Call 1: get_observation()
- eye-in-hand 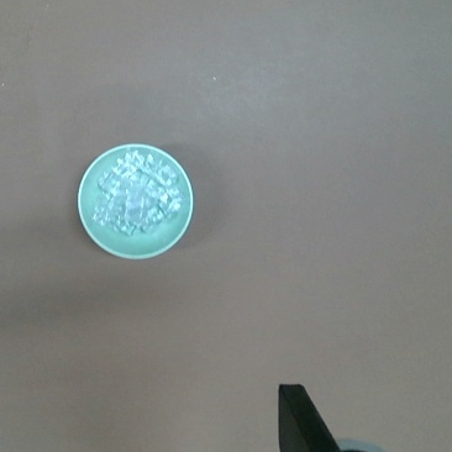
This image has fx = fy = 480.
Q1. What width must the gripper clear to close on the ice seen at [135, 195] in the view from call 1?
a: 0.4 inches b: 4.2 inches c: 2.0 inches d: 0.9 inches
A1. b

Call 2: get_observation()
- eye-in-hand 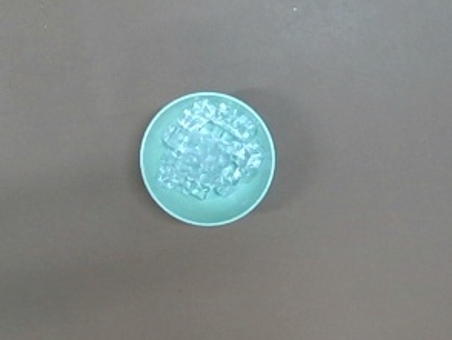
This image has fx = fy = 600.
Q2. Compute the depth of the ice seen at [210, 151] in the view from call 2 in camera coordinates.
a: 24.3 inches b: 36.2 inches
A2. a

